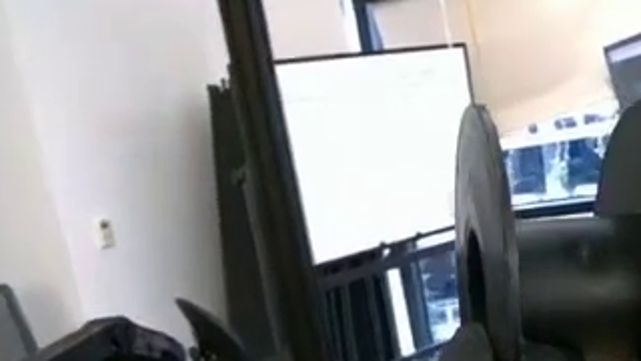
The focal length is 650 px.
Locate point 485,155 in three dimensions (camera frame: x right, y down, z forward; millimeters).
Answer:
(28, -4, 107)

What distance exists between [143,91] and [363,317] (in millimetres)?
1423

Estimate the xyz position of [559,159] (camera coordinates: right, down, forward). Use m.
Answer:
(1.223, -0.114, 3.176)

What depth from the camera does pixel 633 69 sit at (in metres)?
1.194

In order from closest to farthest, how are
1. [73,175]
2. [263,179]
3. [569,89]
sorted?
[263,179] < [73,175] < [569,89]

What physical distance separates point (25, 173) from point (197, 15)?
1.118 meters

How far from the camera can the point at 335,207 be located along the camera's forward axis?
291.3 centimetres

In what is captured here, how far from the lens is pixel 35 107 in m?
2.725

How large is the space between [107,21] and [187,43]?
0.396m

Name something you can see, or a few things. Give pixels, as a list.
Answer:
- reel (479, 315)

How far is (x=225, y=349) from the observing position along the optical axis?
2071 mm

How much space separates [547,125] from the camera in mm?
3187

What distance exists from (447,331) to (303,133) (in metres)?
1.362

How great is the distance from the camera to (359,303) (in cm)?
306.2

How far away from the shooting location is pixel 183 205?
3.145 meters

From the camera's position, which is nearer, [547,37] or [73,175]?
[73,175]

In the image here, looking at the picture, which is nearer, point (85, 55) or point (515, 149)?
point (85, 55)

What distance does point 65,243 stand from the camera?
2.725 metres
